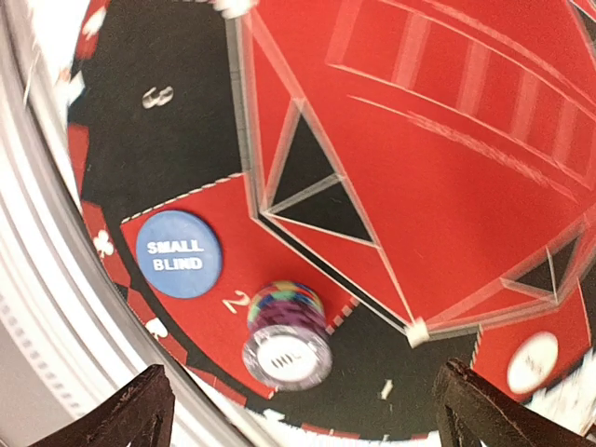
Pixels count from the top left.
> How far away from the viewer does point (x=78, y=115) sit? Round it.
6 in
> How much distance separates the camera from point (x=96, y=374)? Round it.
7 in
> need distance point (x=424, y=119) to point (x=553, y=363)
Round it.
8 in
> Need depth of point (x=553, y=363) from the camera. Round it.
7 in
> Tell me the distance from the viewpoint to point (x=514, y=114). Round it.
6 in
> what is distance of point (x=301, y=306) to the camera
Round it.
6 in
> what's the real distance point (x=218, y=142) to point (x=78, y=115)
Round it.
4 in
> Let me know the depth of point (x=424, y=119). Round it.
6 in
